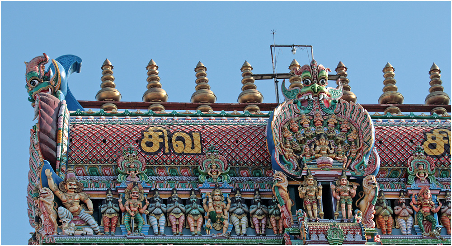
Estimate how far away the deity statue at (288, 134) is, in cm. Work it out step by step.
Edge pixels: (283, 129), (292, 140)
Physical size ≈ 33.5 cm
Apparent size = sqrt((292 - 283)^2 + (140 - 129)^2) = 14 px
Focal length ≈ 1090 px
Depth = focal length * physical size / apparent size = 1090 * 33.5 / 14 = 2608.2 cm
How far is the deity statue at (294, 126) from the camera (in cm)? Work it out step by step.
Edge pixels: (293, 119), (293, 132)
Physical size ≈ 30.4 cm
Apparent size = 132 - 119 = 13 px
Depth = focal length * physical size / apparent size = 1090 * 30.4 / 13 = 2548.9 cm
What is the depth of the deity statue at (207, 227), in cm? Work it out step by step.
Edge pixels: (208, 218), (208, 235)
Physical size ≈ 36.3 cm
Apparent size = 235 - 218 = 17 px
Depth = focal length * physical size / apparent size = 1090 * 36.3 / 17 = 2327.5 cm
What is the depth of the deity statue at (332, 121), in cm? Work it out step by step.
Edge pixels: (332, 114), (332, 127)
Physical size ≈ 29.0 cm
Apparent size = 127 - 114 = 13 px
Depth = focal length * physical size / apparent size = 1090 * 29.0 / 13 = 2431.5 cm
